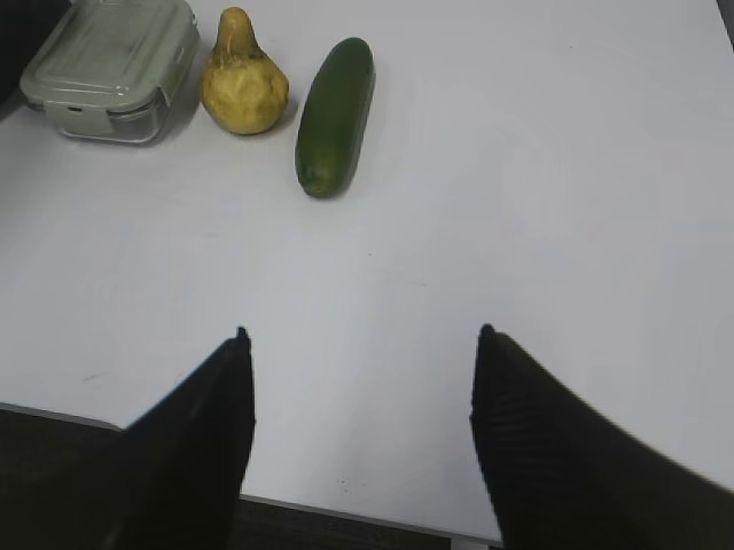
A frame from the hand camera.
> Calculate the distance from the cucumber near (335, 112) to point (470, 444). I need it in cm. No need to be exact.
25 centimetres
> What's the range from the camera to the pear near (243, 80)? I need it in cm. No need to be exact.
42 centimetres
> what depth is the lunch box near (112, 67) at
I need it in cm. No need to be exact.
41 centimetres
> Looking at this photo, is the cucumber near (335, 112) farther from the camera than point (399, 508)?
Yep
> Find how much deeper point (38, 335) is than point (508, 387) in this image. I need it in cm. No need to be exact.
26 centimetres
